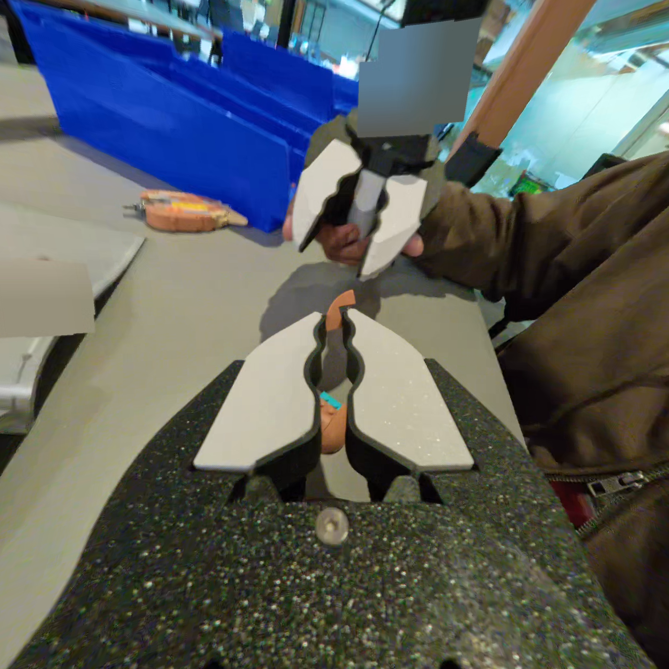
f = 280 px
How far away does the surface at column 12, row 490 sit from the point where this was shot? Give it in inches. Say it as you would aloud.
Five inches.
What's the depth of the grey table at column 181, row 344 in this frame? Give it in inches. Say it as you would aloud.
Eight inches.
What distance separates the larger brown Lego ship build at column 184, row 216 from the camera? Give it in inches. Say it as you would aloud.
Eleven inches.
The surface at column 72, row 13 is it farther from camera than the surface at column 341, row 291?
Yes.
What's the camera depth reading for the surface at column 30, row 28? Give it in inches. Say it as you would aloud.
Ten inches.
Need the farther of the surface at column 666, row 424 and the surface at column 117, row 163 from the camera.
The surface at column 117, row 163.
Estimate how far from the lens the surface at column 268, row 175 is. Give it in inches. Say it as you would aloud.
Eleven inches.
